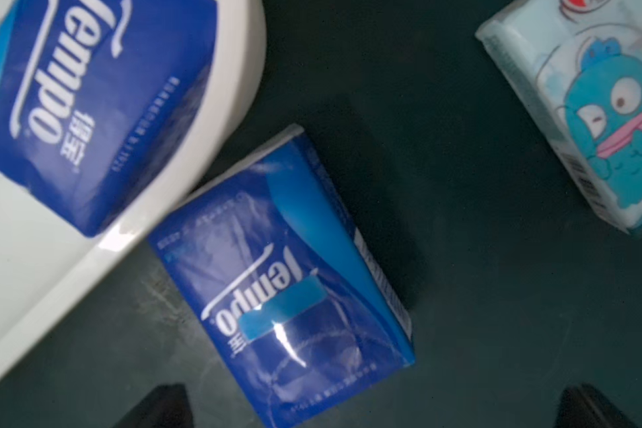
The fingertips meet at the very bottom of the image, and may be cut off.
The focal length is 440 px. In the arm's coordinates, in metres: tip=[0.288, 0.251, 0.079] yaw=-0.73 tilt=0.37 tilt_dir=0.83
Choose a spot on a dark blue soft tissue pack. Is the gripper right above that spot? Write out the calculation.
Dark blue soft tissue pack: at (75, 97)
Spot straight below the gripper: (377, 345)
Offset right in the picture ≈ -0.074 m
Offset up in the picture ≈ 0.064 m
Picture right, in the arm's axes = (cos(yaw), sin(yaw)) = (cos(-0.73), sin(-0.73)) = (0.745, -0.667)
Picture up, in the arm's axes = (-sin(yaw), cos(yaw)) = (0.667, 0.745)
Move = offset right × picture right + offset up × picture up = -0.074 × (0.745, -0.667) + 0.064 × (0.667, 0.745) = (-0.012, 0.097) m
New position = tip + move = (0.288, 0.251) + (-0.012, 0.097) = (0.276, 0.348) m
Distance to move = √((-0.012)² + 0.097²) = 0.098 m
Lined up (within 0.02 m)? 0.098 ≥ 0.02, so no
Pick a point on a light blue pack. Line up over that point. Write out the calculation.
Light blue pack: at (612, 53)
Spot straight below the gripper: (377, 345)
Offset right in the picture ≈ 0.062 m
Offset up in the picture ≈ 0.077 m
Picture right, in the arm's axes = (cos(yaw), sin(yaw)) = (cos(-0.73), sin(-0.73)) = (0.745, -0.667)
Picture up, in the arm's axes = (-sin(yaw), cos(yaw)) = (0.667, 0.745)
Move = offset right × picture right + offset up × picture up = 0.062 × (0.745, -0.667) + 0.077 × (0.667, 0.745) = (0.098, 0.016) m
New position = tip + move = (0.288, 0.251) + (0.098, 0.016) = (0.386, 0.267) m
Distance to move = √(0.098² + 0.016²) = 0.099 m
Lined up to begin with (within 0.02 m)? 0.099 ≥ 0.02, so no
